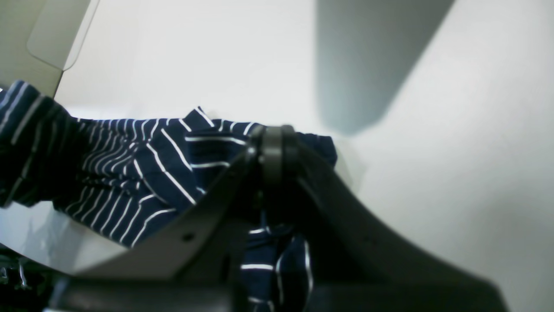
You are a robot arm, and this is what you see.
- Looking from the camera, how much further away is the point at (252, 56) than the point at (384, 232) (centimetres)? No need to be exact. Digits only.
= 24
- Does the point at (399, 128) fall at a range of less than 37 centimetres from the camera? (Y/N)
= Y.
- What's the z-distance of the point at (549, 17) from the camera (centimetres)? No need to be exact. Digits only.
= 18
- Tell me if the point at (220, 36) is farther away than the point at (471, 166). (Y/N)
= Y.
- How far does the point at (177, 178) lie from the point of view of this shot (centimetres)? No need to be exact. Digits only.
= 28
